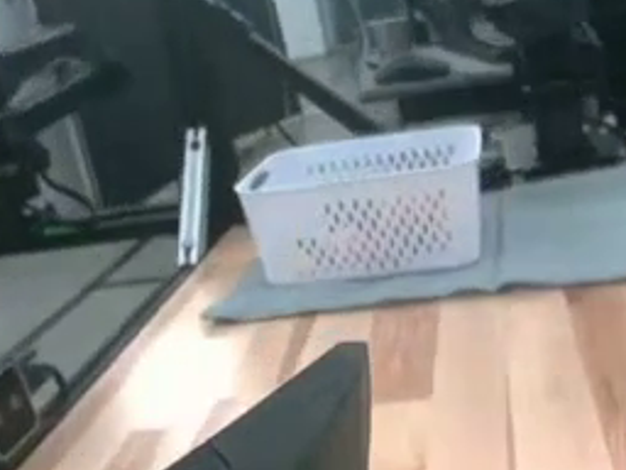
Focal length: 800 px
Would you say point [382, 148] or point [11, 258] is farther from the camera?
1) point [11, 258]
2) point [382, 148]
1
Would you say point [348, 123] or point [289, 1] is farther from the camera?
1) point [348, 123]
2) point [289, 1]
2
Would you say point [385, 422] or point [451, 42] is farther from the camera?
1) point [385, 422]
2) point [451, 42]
2
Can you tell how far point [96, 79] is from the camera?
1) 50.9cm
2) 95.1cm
2
